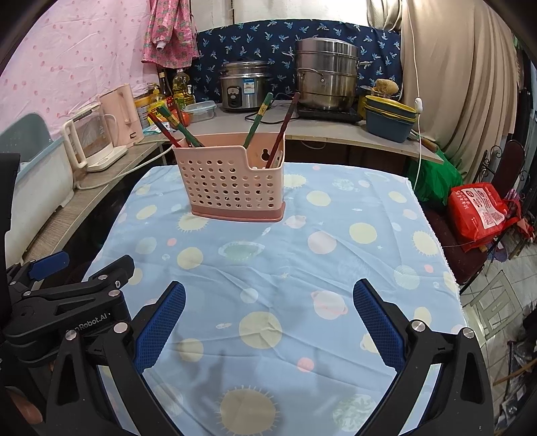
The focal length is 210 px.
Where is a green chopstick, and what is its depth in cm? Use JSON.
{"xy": [267, 100], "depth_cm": 27.9}
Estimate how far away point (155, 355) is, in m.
0.063
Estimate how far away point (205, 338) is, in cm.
22.2
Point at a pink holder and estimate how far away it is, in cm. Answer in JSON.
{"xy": [228, 183], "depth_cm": 32.9}
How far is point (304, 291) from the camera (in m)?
0.267
